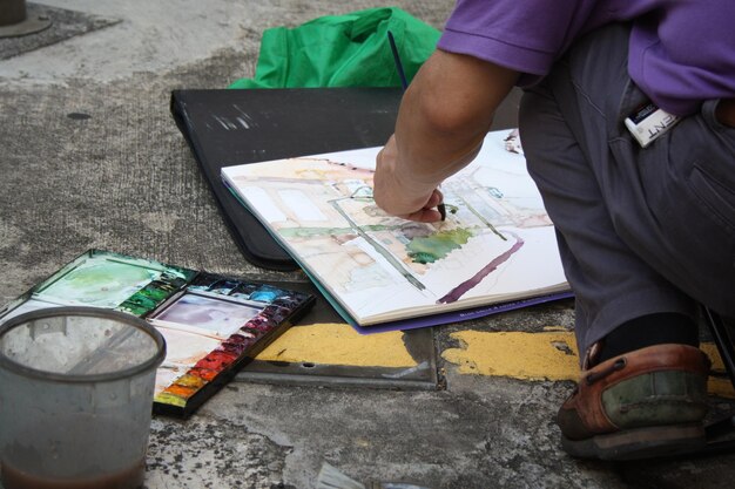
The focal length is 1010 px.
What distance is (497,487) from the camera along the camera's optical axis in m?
1.61

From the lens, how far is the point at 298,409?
174 cm

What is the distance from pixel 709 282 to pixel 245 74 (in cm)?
227

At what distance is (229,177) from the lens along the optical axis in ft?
7.90

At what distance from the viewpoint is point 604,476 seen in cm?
166

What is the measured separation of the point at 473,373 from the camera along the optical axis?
1.91 m

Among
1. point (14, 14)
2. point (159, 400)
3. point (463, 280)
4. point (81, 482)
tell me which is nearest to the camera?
point (81, 482)

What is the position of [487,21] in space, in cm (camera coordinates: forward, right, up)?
(155, 18, 34)

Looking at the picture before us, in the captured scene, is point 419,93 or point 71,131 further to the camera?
point 71,131

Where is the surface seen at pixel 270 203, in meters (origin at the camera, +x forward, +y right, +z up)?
(2.31, -0.22, 0.09)

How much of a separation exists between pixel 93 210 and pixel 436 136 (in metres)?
1.01

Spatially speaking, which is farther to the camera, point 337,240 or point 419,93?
point 337,240

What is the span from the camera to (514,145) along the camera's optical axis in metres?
2.75

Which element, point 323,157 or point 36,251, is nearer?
point 36,251

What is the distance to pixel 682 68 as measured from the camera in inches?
58.2

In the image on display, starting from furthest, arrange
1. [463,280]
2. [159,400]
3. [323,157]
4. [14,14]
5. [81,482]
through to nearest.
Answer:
[14,14]
[323,157]
[463,280]
[159,400]
[81,482]

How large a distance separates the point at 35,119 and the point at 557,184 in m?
1.67

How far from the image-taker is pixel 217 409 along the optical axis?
171 cm

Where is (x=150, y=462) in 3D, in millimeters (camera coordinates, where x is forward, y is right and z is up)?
(1558, -333, -335)

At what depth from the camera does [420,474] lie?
5.28ft

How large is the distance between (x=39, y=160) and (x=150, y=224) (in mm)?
450

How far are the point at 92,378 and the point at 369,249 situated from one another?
0.96 meters

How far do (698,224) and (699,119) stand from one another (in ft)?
0.51
